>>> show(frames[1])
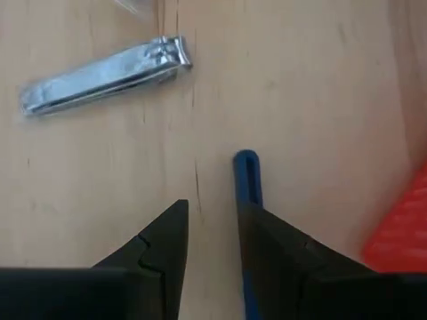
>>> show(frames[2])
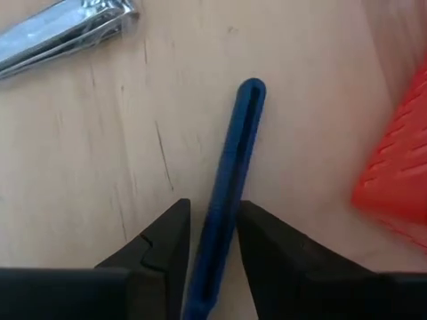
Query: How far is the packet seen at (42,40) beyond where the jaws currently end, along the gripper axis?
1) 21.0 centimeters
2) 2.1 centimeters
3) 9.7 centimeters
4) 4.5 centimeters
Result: 2) 2.1 centimeters
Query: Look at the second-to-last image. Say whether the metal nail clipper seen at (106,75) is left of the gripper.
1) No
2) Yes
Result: 2) Yes
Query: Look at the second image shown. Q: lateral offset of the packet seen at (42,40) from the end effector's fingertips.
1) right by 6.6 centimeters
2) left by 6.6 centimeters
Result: 2) left by 6.6 centimeters
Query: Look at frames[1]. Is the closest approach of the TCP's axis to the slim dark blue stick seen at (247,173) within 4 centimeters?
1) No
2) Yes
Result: 2) Yes
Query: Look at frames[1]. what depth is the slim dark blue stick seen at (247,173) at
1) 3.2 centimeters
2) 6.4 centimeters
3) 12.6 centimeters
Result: 3) 12.6 centimeters
